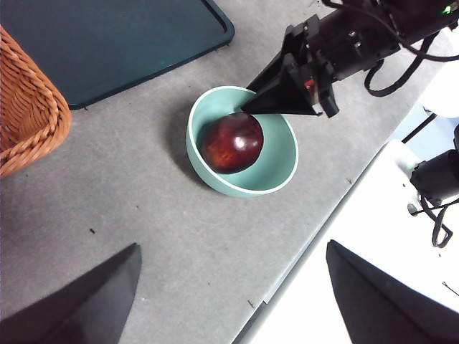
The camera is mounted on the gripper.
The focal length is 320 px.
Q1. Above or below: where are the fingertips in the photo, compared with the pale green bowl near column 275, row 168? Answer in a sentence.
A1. The fingertips appear below the pale green bowl near column 275, row 168 in the photo.

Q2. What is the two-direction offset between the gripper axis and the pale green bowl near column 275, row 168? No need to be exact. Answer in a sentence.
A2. The gripper should go 4 centimetres to the right and 5 centimetres down.

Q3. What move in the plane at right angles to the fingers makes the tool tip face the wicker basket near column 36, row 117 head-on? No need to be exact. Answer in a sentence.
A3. The lateral and vertical move bringing the gripper in line with the wicker basket is 15 centimetres to the left and 2 centimetres up.

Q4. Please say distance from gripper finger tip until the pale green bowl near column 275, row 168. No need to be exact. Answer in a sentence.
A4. The gap from the gripper tips to the pale green bowl is around 23 centimetres.

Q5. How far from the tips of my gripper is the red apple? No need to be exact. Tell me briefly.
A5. Distance from the fingertips to the red apple: 20 centimetres.

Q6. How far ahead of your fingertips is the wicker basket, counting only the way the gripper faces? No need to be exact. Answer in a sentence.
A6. The wicker basket lies ahead of the gripper tips, along the gripper axis, by 14 centimetres.

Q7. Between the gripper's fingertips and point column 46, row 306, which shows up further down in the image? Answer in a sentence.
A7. Point column 46, row 306 is further down in the image.

